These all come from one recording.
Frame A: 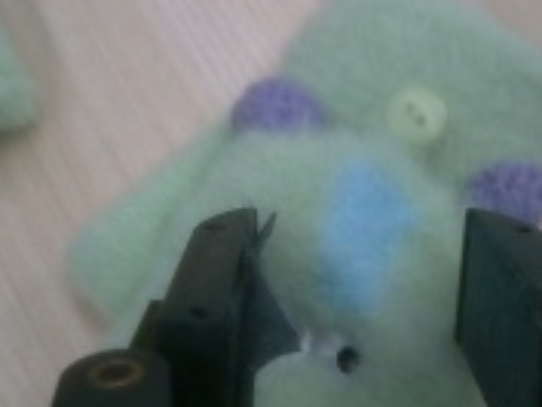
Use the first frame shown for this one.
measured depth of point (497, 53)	137 mm.
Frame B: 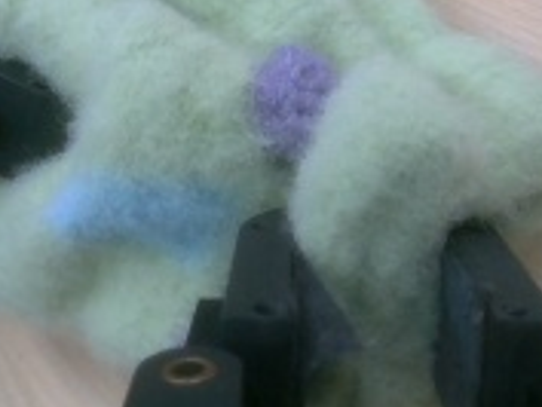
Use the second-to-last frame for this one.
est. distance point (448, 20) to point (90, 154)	82 mm.
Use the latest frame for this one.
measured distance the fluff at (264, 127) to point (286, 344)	34 mm.
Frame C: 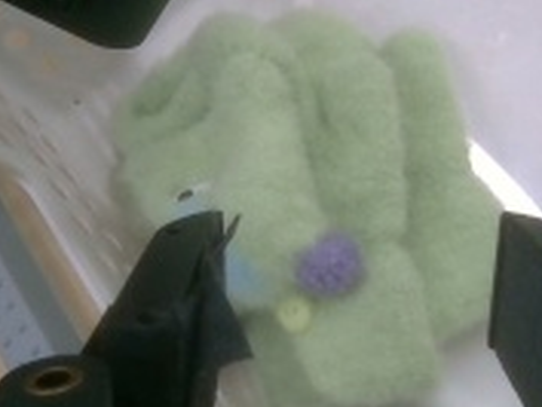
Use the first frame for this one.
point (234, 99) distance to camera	144 mm.
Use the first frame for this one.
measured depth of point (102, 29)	151 mm.
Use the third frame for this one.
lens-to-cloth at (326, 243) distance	158 mm.
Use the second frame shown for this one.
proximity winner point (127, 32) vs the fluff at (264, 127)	The fluff at (264, 127).
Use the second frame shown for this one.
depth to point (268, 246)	86 mm.
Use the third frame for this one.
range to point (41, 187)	195 mm.
